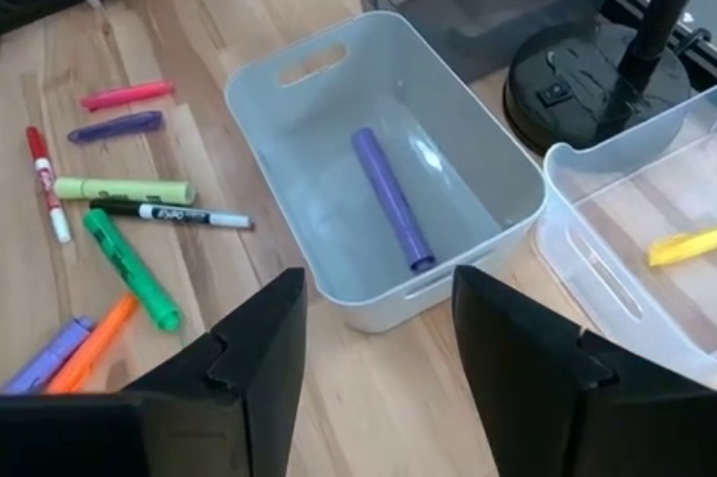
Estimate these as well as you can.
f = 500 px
Which way is the yellow marker at 713,238 from the gripper, left or right?
Right

Give the lateral move that would center the gripper on the purple marker at 392,197. Answer in cm. No need to be exact.
Right 3 cm

The yellow marker at 713,238: how far in front of the fingers, along the direction the hand points, in cm? No need to be exact.
18 cm

